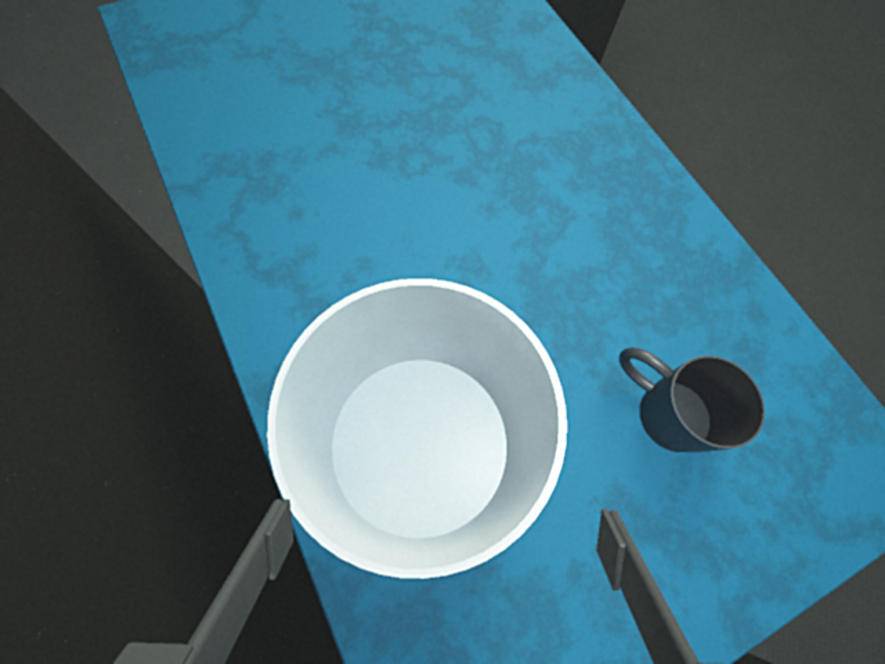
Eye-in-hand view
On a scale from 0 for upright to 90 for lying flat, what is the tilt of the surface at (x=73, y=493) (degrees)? 0
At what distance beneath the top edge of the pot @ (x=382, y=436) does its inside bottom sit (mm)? 146
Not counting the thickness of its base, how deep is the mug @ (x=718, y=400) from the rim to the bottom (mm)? 67
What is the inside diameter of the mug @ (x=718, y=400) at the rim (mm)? 72
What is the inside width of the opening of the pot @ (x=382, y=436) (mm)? 171
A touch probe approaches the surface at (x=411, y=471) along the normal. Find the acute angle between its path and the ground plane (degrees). 90
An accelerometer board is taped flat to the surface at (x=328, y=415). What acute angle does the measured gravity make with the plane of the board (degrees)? 6
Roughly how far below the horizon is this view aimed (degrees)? 69
